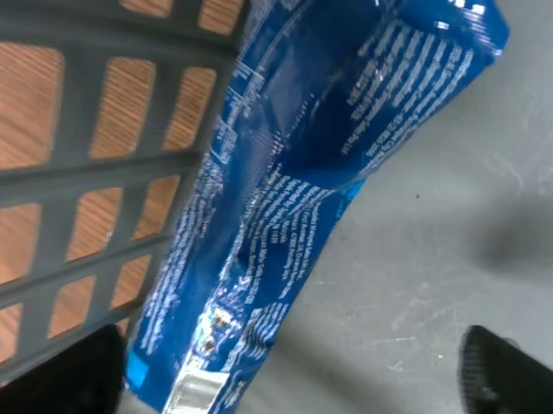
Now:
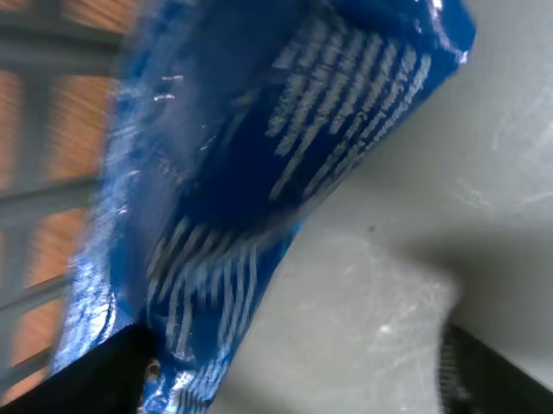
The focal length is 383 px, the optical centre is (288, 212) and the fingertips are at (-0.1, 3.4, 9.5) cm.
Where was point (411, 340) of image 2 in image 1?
[449, 294]
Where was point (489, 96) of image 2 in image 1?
[520, 85]
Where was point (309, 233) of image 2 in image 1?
[364, 202]
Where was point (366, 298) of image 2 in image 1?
[410, 258]
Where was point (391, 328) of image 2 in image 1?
[431, 284]
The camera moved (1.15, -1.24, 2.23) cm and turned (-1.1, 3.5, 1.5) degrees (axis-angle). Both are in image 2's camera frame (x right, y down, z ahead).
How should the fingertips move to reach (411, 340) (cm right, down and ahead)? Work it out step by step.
Same point in image 1: (449, 294)
Lens distortion: small
With the camera's turn undone = (449, 294) rotated by (1.1, -3.5, -1.5) degrees = (424, 281)
Parallax in y = 281 - 340 = -59 px
Pixels from centre = 281 - 212 = 69 px
Depth = (focal length * move down - pixels from centre * move ahead) / parallax = (383 * (-1.24) - 69 * 2.23) / (-59) = (-474.92 - 153.87) / (-59) = -628.79 / (-59) = 10.7 cm
Right of the camera = (x - centre x) * depth / focal length = (411 - 288) * 10.7 / 383 = 3.4 cm
Down from the camera = (y - centre y) * depth / focal length = (340 - 212) * 10.7 / 383 = 3.6 cm
From the fingertips = (right, down, depth) - fingertips = (3.4, 3.6, 10.7) - (-0.1, 3.4, 9.5) = (3.5, 0.2, 1.2) cm
Between the fingers? maybe
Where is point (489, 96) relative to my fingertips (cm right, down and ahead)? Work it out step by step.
Same point in image 1: (520, 85)
Lens distortion: small
With the camera's turn undone = (520, 85) rotated by (1.1, -3.5, -1.5) degrees = (487, 76)
Parallax in y = 76 - 96 = -20 px
Pixels from centre = 76 - 212 = -136 px
Depth = (focal length * move down - pixels from centre * move ahead) / parallax = (383 * (-1.24) - (-136) * 2.23) / (-20) = (-474.92 - (-303.28)) / (-20) = -171.64 / (-20) = 8.6 cm
Right of the camera = (x - centre x) * depth / focal length = (489 - 288) * 8.6 / 383 = 4.5 cm
Down from the camera = (y - centre y) * depth / focal length = (96 - 212) * 8.6 / 383 = -2.6 cm
From the fingertips = (right, down, depth) - fingertips = (4.5, -2.6, 8.6) - (-0.1, 3.4, 9.5) = (4.6, -6.0, -0.9) cm
Between the fingers? no
